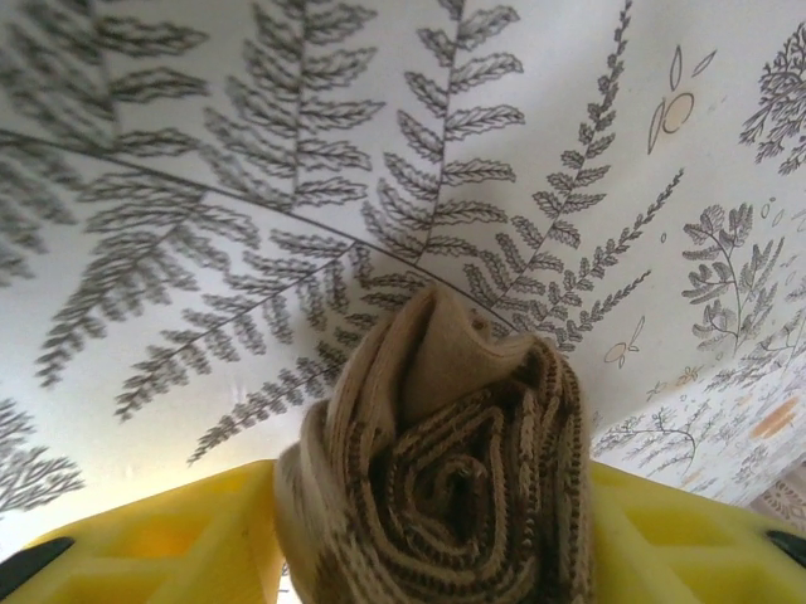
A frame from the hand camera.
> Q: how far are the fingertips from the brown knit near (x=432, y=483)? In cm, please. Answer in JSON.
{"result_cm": 1.5}
